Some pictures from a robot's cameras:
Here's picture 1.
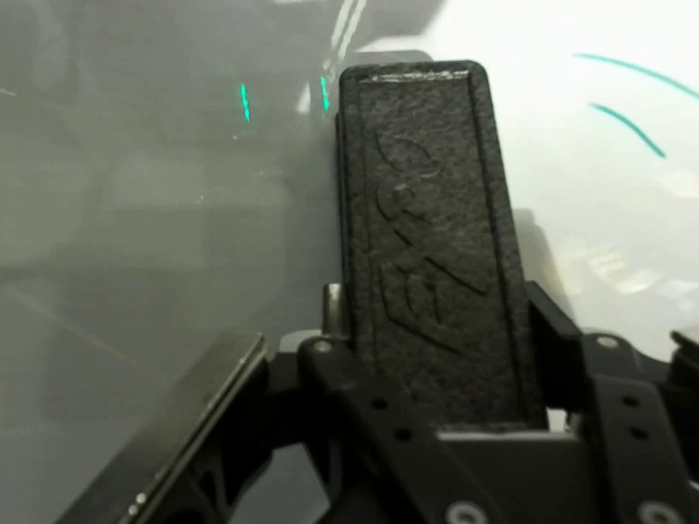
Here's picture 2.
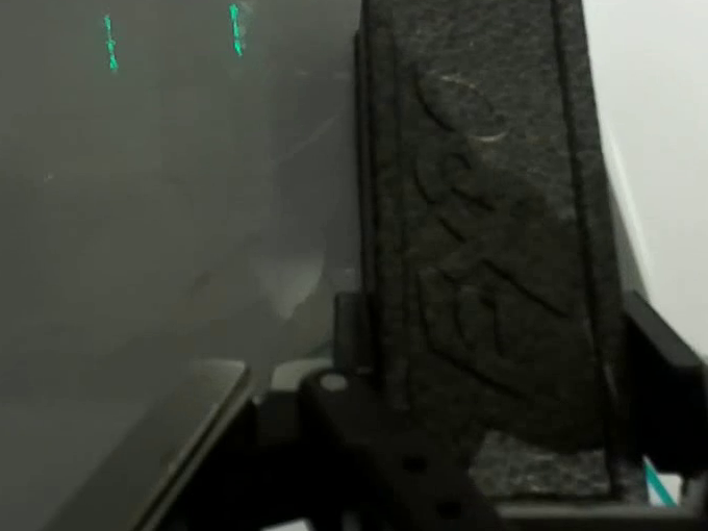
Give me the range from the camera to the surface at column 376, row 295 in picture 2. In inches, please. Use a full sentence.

Relative to the camera, the surface at column 376, row 295 in picture 2 sits at a depth of 5.9 inches.

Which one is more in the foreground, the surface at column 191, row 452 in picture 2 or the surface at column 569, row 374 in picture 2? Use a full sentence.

When the surface at column 191, row 452 in picture 2 and the surface at column 569, row 374 in picture 2 are compared by distance to the camera, the closer is the surface at column 191, row 452 in picture 2.

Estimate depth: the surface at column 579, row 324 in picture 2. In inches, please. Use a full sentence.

The distance between the camera and the surface at column 579, row 324 in picture 2 comes out to 5.8 inches.

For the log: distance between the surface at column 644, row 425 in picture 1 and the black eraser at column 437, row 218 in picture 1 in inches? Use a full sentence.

distance from the surface at column 644, row 425 in picture 1 to the black eraser at column 437, row 218 in picture 1 is roughly 3.3 inches

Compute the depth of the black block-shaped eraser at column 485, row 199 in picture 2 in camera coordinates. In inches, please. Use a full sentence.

Looking through the camera, the black block-shaped eraser at column 485, row 199 in picture 2 is about 6.0 inches away.

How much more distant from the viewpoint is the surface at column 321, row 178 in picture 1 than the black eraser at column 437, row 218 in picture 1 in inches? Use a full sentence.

The distance from the camera to the surface at column 321, row 178 in picture 1 minus the distance to the black eraser at column 437, row 218 in picture 1 comes out to 1.7 inches.

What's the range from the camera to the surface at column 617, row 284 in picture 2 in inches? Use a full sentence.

The depth at the surface at column 617, row 284 in picture 2 is 5.9 inches.

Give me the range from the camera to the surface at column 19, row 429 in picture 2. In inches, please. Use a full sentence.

Measured from the camera, the surface at column 19, row 429 in picture 2 is 6.7 inches away.

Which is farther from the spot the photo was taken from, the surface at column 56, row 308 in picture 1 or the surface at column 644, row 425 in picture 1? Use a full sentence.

Looking at the surface at column 56, row 308 in picture 1 and the surface at column 644, row 425 in picture 1, the one further back is the surface at column 56, row 308 in picture 1.

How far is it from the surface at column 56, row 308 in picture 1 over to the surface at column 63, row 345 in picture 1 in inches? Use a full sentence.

The Euclidean distance from the surface at column 56, row 308 in picture 1 to the surface at column 63, row 345 in picture 1 measures 0.5 inches.

